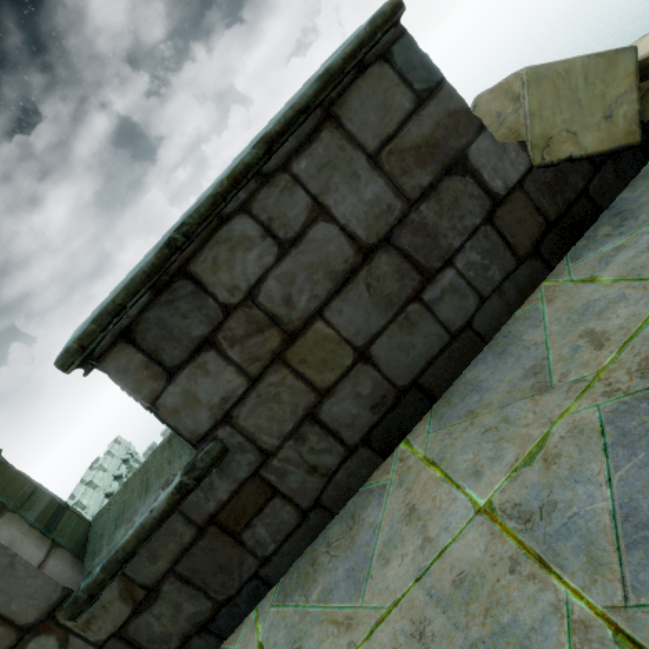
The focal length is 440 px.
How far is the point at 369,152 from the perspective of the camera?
7.61 feet

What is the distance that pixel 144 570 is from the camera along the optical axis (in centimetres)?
213

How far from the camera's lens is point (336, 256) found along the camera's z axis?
2300 millimetres

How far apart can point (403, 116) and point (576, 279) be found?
1.22 metres

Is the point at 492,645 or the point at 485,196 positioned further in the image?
the point at 485,196

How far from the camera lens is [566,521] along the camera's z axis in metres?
1.48

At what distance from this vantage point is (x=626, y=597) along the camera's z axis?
47.5 inches

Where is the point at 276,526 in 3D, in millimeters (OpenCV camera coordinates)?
(-264, 1091, 2310)

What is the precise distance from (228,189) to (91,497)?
110 feet

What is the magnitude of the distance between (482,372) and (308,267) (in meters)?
1.07

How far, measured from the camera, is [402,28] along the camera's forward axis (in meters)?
2.34

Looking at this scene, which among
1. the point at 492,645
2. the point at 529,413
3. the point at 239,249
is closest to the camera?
the point at 492,645

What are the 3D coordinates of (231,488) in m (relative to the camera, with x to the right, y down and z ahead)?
(-0.49, 0.86, 2.23)

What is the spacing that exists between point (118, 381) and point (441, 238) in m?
1.82

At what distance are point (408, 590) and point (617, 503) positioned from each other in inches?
31.6

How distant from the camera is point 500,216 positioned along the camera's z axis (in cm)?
253

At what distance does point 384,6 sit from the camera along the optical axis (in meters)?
2.26

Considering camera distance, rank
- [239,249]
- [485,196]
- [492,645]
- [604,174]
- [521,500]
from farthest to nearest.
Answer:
1. [604,174]
2. [485,196]
3. [239,249]
4. [521,500]
5. [492,645]

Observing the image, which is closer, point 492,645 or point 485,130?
point 492,645

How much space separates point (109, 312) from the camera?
199 cm

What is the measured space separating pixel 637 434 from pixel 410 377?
108 centimetres

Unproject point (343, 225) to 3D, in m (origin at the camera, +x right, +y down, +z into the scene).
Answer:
(0.08, -0.50, 2.30)

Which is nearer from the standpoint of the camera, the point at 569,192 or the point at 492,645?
the point at 492,645
